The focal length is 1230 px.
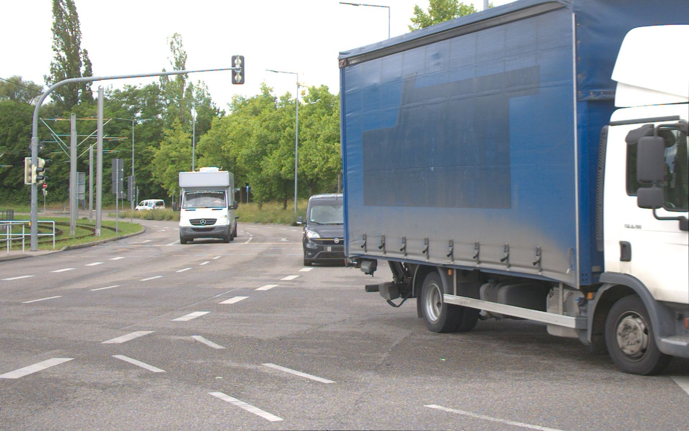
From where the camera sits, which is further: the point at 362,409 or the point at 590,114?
the point at 590,114

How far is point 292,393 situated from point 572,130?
388cm

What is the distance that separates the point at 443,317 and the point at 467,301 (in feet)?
3.14

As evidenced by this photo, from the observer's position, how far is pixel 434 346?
13933mm

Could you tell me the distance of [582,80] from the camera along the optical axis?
39.9ft

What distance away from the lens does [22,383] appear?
36.2 ft

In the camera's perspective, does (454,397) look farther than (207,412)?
Yes

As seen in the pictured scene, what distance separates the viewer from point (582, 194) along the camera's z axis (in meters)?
12.1

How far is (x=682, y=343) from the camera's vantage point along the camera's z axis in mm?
10521

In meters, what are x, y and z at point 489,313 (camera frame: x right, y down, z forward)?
(1.65, 1.14, 13.79)

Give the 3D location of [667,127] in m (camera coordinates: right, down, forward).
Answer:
(2.85, -0.73, 10.79)

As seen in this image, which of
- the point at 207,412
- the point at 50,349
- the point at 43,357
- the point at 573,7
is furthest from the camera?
the point at 50,349

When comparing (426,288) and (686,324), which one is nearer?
(686,324)

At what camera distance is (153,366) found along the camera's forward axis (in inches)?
486

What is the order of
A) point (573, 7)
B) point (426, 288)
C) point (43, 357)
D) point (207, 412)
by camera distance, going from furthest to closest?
point (426, 288)
point (43, 357)
point (573, 7)
point (207, 412)

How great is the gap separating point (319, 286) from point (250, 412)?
14.9m

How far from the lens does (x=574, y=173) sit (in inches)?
477

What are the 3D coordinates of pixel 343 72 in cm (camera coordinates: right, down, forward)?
(1, -198, 1764)

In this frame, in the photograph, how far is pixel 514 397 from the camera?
10.2 m

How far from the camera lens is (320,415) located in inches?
366

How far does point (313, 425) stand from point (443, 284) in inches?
252

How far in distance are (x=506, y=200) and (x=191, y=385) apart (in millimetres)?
4153

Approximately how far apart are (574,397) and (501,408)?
35.6 inches
